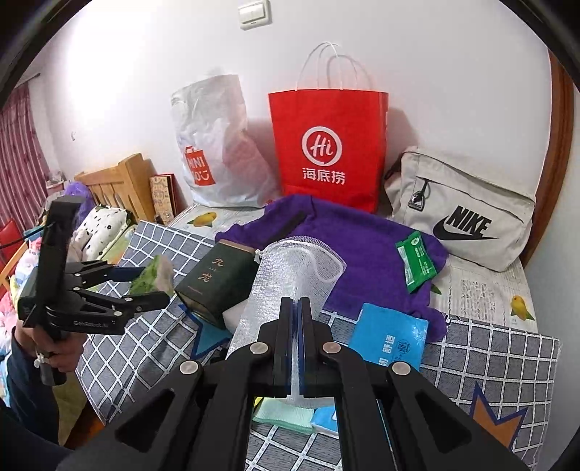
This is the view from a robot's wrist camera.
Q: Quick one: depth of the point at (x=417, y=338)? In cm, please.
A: 20.6 cm
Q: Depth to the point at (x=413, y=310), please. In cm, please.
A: 26.8 cm
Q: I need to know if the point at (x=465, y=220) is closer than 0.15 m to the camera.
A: No
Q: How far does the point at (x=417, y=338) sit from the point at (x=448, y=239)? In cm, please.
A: 24.4 cm
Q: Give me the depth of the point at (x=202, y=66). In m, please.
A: 0.472 m
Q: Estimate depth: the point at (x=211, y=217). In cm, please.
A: 53.7 cm
